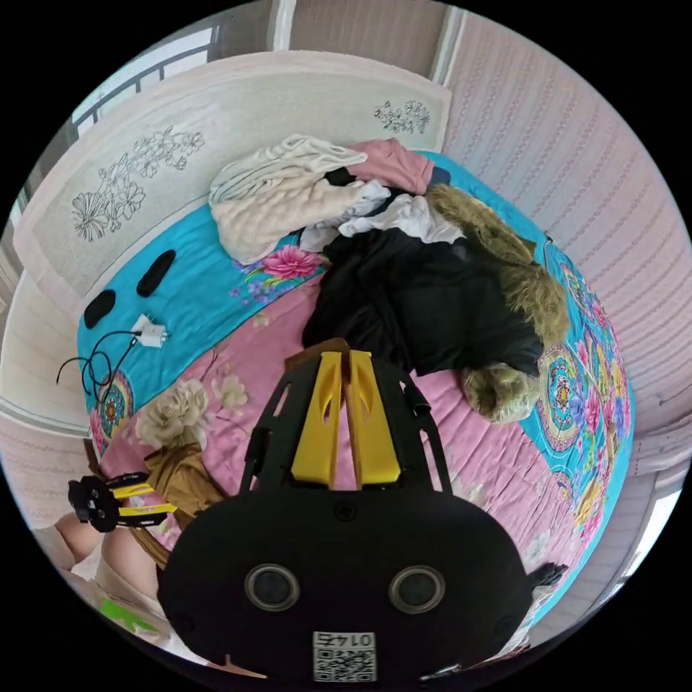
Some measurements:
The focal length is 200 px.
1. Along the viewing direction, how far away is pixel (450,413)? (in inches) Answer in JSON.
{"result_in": 14.4}
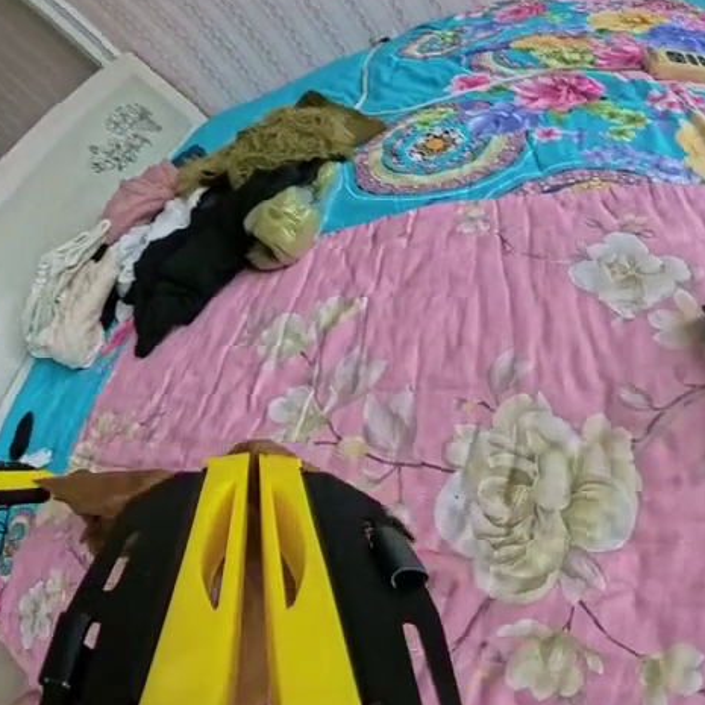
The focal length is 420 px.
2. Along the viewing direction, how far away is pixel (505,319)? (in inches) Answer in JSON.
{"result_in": 20.5}
